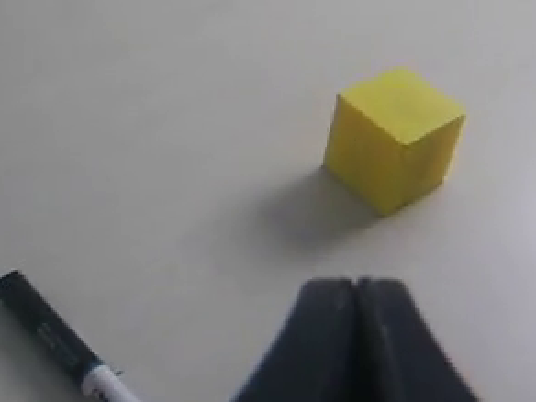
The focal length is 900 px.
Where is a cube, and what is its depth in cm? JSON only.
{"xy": [393, 138], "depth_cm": 53.4}
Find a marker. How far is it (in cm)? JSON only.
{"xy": [85, 369], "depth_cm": 42.8}
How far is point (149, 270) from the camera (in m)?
0.495
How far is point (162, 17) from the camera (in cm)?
69.5
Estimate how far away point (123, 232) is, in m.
0.514
